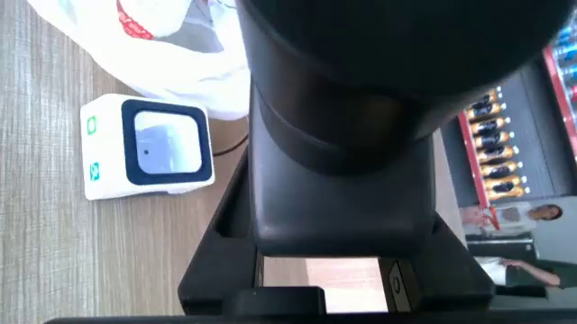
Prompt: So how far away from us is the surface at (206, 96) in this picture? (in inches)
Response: 13.7 in

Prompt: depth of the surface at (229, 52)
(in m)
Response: 0.382 m

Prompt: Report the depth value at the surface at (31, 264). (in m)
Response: 0.247 m

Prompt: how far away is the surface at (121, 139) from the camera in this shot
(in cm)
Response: 26.9 cm

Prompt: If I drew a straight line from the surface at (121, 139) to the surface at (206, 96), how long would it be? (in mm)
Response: 114 mm

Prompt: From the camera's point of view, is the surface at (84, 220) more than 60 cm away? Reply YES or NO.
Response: NO

